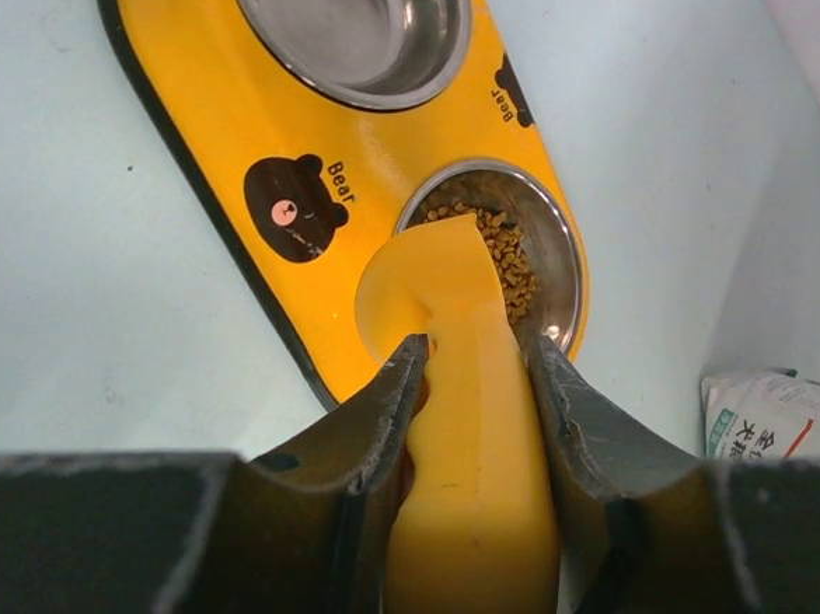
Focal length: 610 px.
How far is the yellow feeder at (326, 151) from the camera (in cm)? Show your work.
Actual size ≈ 18.7 cm
Endpoints: (202, 202), (513, 75)
Size in the image = √((513 - 202)² + (202 - 75)²) = 336 px
Depth = focal length × actual size / size in the image = 610 × 18.7 / 336 = 33.9 cm
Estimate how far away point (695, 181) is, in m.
0.55
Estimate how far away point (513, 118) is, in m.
0.36
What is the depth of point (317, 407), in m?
0.32
